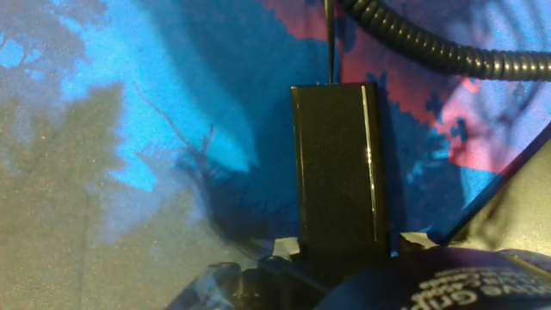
How far is the spot at x=472, y=89 from the spot at x=334, y=176? (Unit: mm) Answer: 97
Estimate how far from the lens the spot at x=9, y=163 is. (Unit: mm) Answer: 212
Say how far the spot at x=502, y=119 is from the spot at x=292, y=180. (Unit: mm) Answer: 124
Can you tell if the spot at x=292, y=180 is more than 300 millimeters away from the camera? Yes or no? Answer: no
distance from camera to the spot at x=334, y=176? (Unit: mm) Answer: 192
Camera-to-spot at x=472, y=89 range? (Unit: mm) Answer: 218
